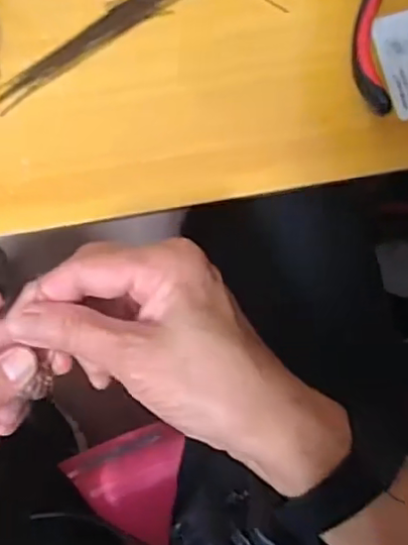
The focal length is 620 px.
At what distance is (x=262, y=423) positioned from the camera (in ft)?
0.835

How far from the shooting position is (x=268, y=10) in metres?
0.340

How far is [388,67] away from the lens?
34.8cm

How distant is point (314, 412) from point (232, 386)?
3.6cm

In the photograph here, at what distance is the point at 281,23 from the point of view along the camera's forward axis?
1.113 ft

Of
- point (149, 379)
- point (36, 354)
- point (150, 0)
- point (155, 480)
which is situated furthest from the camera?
point (155, 480)

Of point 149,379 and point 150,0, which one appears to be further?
point 150,0

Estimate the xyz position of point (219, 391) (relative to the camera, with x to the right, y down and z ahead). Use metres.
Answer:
(0.005, 0.046, 0.252)

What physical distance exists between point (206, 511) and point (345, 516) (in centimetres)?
5.7

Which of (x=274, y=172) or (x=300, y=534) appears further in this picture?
(x=274, y=172)

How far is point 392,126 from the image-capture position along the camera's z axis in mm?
341

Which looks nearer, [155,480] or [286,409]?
[286,409]

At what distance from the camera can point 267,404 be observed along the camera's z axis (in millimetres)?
254

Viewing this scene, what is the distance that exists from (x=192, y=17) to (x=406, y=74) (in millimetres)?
123

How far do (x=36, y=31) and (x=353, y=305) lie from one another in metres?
0.238

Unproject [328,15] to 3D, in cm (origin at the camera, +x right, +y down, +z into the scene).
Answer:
(6.8, -14.2, 34.0)

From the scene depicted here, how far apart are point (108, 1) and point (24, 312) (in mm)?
185

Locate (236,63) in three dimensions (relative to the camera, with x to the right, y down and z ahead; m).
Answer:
(0.017, -0.116, 0.339)

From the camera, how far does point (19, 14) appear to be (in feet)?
1.086

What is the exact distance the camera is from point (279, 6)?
34.0 centimetres

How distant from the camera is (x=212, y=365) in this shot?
251mm

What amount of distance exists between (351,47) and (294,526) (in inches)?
9.49

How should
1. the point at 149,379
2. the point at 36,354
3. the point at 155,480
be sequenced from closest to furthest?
the point at 149,379 < the point at 36,354 < the point at 155,480
